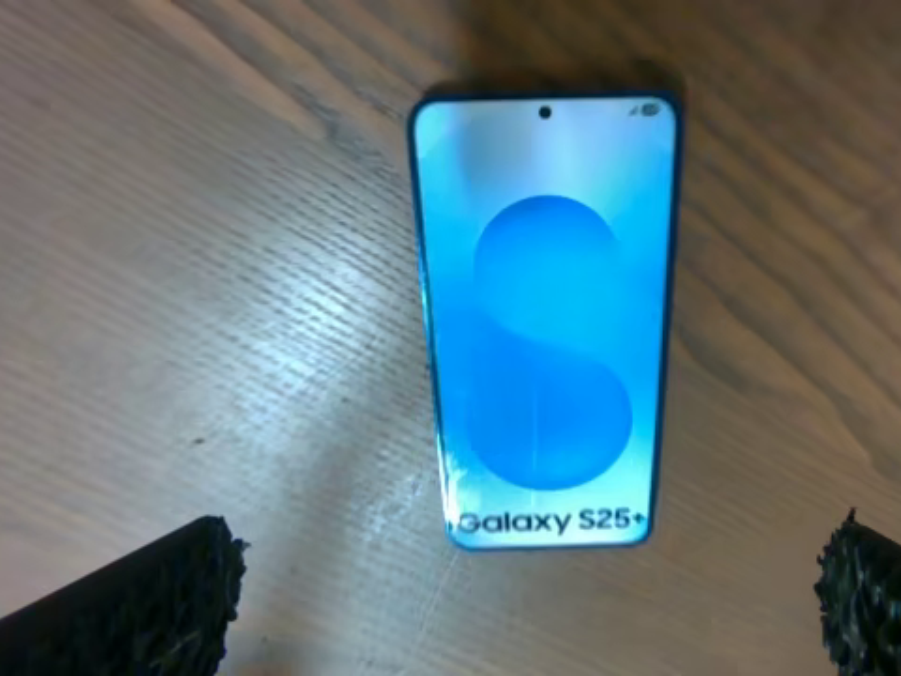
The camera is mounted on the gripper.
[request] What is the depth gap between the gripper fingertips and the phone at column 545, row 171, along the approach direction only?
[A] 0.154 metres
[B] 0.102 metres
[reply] B
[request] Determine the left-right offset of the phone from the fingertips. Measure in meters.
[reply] right 0.003 metres
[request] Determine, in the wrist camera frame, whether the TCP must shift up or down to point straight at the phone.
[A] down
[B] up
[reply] B
